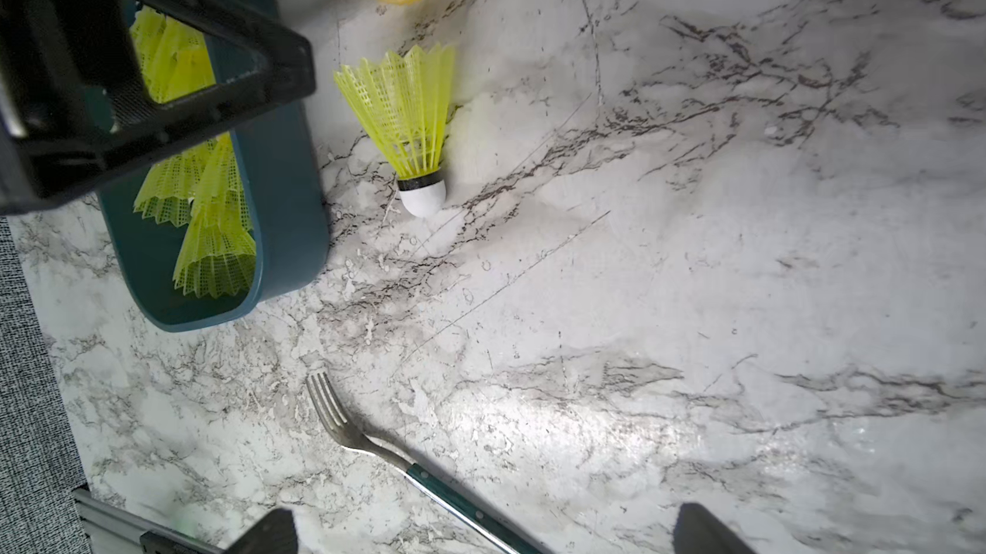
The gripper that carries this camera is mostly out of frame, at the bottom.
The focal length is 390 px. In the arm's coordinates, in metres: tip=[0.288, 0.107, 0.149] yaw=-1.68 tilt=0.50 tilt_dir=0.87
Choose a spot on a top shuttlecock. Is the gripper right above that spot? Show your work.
Top shuttlecock: at (397, 92)
Where the gripper would land: (589, 362)
Gap right in the picture ≈ -0.087 m
Gap up in the picture ≈ 0.127 m
Picture right, in the arm's axes = (cos(yaw), sin(yaw)) = (cos(-1.68), sin(-1.68)) = (-0.109, -0.994)
Picture up, in the arm's axes = (-sin(yaw), cos(yaw)) = (0.994, -0.109)
Move = gap right * picture right + gap up * picture up = -0.087 * (-0.109, -0.994) + 0.127 * (0.994, -0.109) = (0.136, 0.073) m
Goal = tip + move = (0.288, 0.107) + (0.136, 0.073) = (0.424, 0.180) m
Length of the move = sqrt(0.136^2 + 0.073^2) = 0.154 m
Lined up (within 0.02 m)? 0.154 >= 0.02, so no
